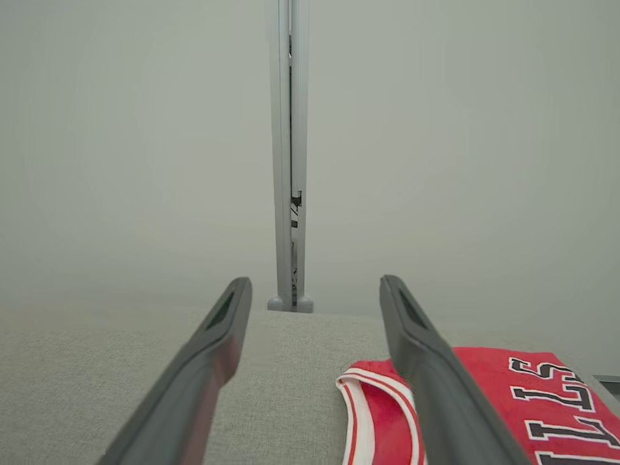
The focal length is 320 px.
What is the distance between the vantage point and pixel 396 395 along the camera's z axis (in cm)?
24.4

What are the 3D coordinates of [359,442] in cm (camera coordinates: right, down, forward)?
(3.7, 15.7, 22.5)

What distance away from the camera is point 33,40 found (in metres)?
0.642

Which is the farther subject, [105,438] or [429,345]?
[105,438]

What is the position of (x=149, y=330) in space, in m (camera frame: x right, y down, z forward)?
(-0.210, 0.128, 0.404)

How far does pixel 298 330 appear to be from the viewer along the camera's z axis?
417 mm

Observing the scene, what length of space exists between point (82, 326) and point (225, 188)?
38.4 centimetres

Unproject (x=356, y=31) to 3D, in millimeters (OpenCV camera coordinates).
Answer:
(85, -368, 610)

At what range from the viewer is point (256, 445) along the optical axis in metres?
0.243

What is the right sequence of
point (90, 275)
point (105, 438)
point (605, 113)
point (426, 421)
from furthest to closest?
point (90, 275), point (605, 113), point (105, 438), point (426, 421)

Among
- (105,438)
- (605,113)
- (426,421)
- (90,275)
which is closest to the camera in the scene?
(426,421)

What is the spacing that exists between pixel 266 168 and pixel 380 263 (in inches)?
12.89

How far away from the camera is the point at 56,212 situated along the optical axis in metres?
0.742

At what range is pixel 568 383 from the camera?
23.6 cm

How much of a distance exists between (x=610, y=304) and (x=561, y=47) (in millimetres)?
554

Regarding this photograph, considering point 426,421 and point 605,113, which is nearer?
point 426,421

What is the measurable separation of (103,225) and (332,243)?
21.08 inches

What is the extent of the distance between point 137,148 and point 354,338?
1.986 ft

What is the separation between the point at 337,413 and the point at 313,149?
1.712ft

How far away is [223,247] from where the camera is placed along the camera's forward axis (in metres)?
0.738

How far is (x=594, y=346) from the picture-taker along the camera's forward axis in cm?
71.8

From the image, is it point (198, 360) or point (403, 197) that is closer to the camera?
point (198, 360)

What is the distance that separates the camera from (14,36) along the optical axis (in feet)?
2.102
